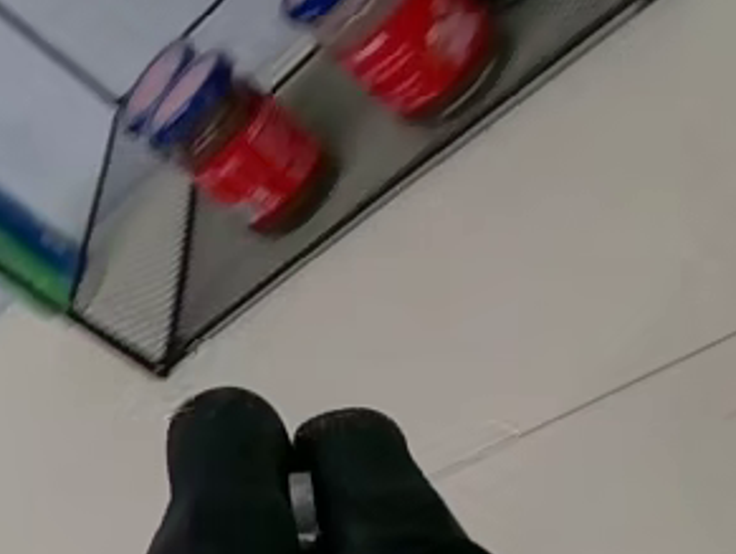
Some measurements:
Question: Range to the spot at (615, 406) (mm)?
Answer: 296 mm.

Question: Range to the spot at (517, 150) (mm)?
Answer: 407 mm.

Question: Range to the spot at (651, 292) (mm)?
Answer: 314 mm.

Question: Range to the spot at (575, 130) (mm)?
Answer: 388 mm.

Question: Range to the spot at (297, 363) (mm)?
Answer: 430 mm.

